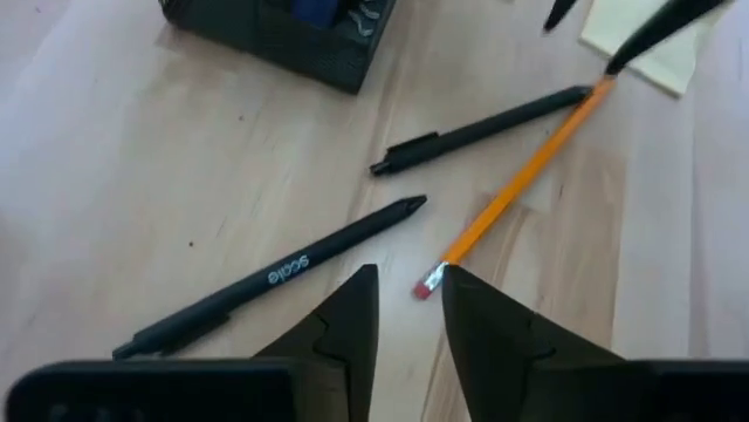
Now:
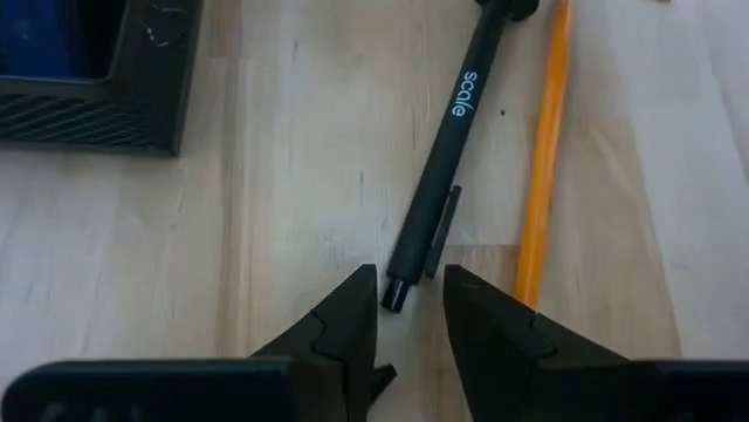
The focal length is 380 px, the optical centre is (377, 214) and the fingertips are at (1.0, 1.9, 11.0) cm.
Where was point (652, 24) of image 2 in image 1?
[662, 108]
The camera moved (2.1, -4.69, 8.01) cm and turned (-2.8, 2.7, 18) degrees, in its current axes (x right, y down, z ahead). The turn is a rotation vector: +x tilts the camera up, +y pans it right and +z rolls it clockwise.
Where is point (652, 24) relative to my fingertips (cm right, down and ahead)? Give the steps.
Same point in image 1: (662, 108)
Lens distortion: small
With the camera's turn undone = (662, 108) rotated by (2.8, -2.7, -18) degrees = (592, 12)
Shift in x = 592 - 652 = -60 px
Pixels from centre = 592 - 377 = 215 px
Depth = (focal length * move right - pixels from centre * move ahead) / shift = (380 * 2.1 - 215 * 8.01) / (-60) = (798 - 1722.15) / (-60) = -924.15 / (-60) = 15.4 cm
Right of the camera: about 11.3 cm
Down from the camera: about -7.8 cm
Offset = (right, down, depth) - fingertips = (11.3, -7.8, 15.4) - (1.0, 1.9, 11.0) = (10.3, -9.7, 4.4) cm
Between the fingers? no
